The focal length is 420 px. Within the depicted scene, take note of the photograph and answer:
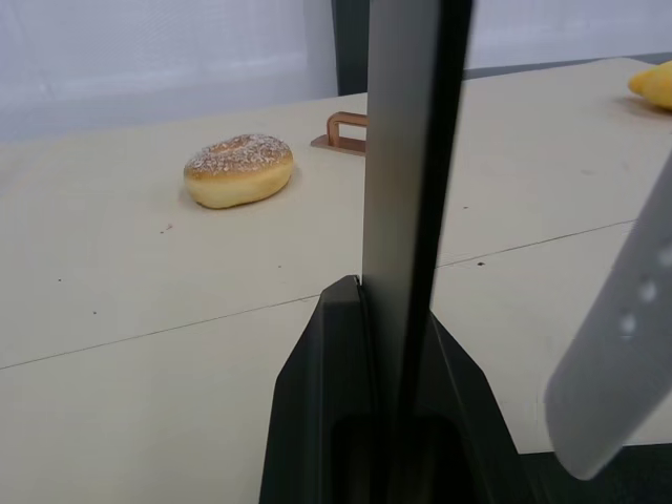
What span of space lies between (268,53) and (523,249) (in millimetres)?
598

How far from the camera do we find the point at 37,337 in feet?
0.720

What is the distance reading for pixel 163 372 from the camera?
19.5 centimetres

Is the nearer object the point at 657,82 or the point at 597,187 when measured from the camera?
the point at 597,187

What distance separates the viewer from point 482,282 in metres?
0.232

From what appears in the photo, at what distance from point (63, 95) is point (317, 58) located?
413 millimetres

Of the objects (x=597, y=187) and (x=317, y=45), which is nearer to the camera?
(x=597, y=187)

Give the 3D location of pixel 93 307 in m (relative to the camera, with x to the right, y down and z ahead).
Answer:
(-0.140, 0.032, 0.238)

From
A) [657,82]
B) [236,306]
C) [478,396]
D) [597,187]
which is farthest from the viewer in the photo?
[657,82]

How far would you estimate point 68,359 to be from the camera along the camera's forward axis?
20.5cm

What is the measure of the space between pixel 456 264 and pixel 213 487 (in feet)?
0.560

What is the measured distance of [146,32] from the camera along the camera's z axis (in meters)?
0.631

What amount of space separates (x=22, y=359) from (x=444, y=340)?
226mm

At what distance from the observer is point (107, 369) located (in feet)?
0.653

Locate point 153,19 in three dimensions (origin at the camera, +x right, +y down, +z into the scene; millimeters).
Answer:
(-277, -353, 625)

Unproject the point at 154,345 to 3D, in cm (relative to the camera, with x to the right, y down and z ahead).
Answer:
(-9.2, 4.8, 21.0)

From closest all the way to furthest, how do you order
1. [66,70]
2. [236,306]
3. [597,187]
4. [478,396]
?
[478,396], [236,306], [597,187], [66,70]

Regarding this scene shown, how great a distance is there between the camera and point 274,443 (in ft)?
0.198

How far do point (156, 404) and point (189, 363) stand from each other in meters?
0.024

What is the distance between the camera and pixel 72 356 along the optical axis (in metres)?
0.207

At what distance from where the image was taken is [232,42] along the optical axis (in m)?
0.673

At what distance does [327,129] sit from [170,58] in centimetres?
39.5

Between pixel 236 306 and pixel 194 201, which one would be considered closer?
pixel 236 306
